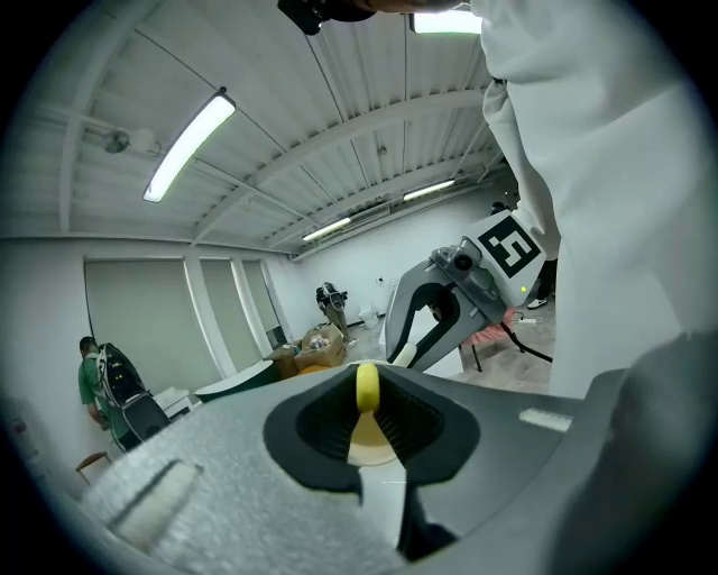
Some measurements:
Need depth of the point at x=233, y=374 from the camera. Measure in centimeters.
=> approximately 214.3 centimeters
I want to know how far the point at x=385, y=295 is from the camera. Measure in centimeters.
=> approximately 472.3 centimeters
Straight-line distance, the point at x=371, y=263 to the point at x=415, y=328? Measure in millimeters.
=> approximately 3100 millimeters
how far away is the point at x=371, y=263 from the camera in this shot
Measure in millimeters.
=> approximately 4686 millimeters
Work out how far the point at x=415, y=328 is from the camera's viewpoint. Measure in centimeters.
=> approximately 179.2 centimeters
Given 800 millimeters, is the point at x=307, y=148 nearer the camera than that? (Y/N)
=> N
